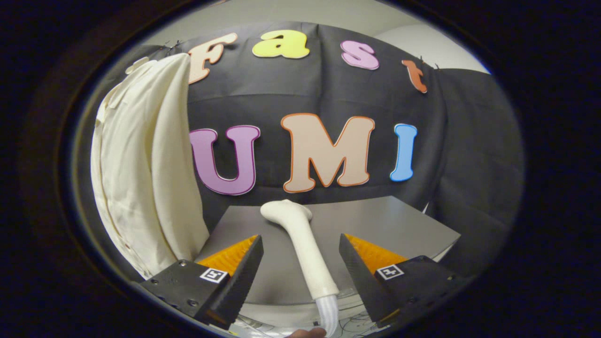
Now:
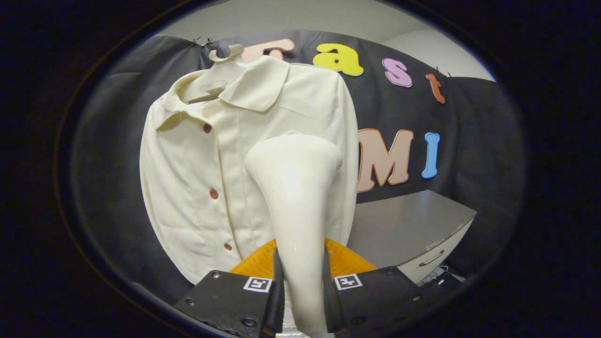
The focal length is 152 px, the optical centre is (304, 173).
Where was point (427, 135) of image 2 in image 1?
[397, 126]
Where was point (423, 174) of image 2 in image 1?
[392, 176]
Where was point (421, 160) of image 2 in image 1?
[388, 158]
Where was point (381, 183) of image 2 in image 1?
[326, 183]
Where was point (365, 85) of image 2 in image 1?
[308, 66]
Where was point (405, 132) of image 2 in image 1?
[362, 120]
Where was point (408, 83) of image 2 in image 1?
[373, 65]
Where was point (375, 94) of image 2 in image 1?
[322, 75]
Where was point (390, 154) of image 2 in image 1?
[337, 147]
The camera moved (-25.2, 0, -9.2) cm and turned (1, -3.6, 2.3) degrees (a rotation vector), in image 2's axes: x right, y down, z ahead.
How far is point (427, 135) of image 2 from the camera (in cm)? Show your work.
Same point in image 1: (397, 126)
Lens distortion: too large to triangulate
Depth ~ 60.7 cm
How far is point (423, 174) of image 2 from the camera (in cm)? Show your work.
Same point in image 1: (392, 176)
Lens distortion: too large to triangulate
Depth ~ 67.2 cm
